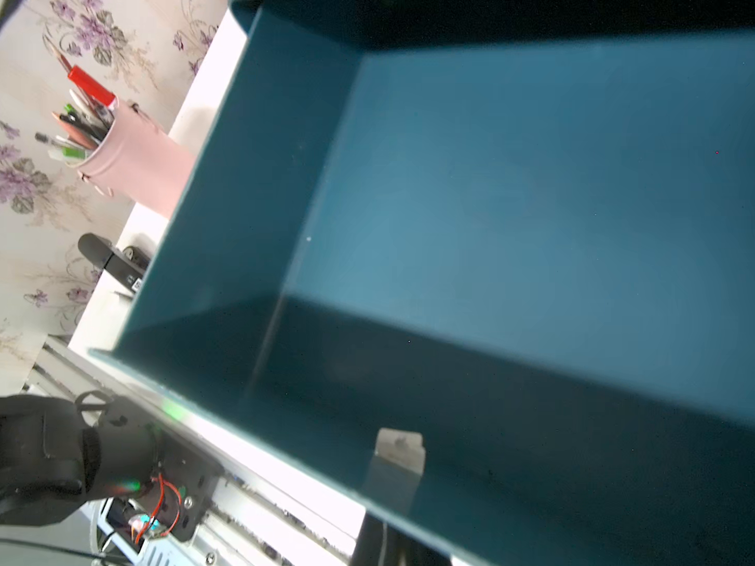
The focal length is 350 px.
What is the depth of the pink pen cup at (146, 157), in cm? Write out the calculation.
True size: about 8.5 cm
Endpoints: (120, 193), (165, 132)
Size in the image = sqrt((165 - 120)^2 + (193 - 132)^2) = 76 px
Depth = focal length * true size / size in the image = 350 * 8.5 / 76 = 39.1 cm
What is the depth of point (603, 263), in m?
0.117
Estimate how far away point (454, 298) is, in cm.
13.2
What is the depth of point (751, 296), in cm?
10.3
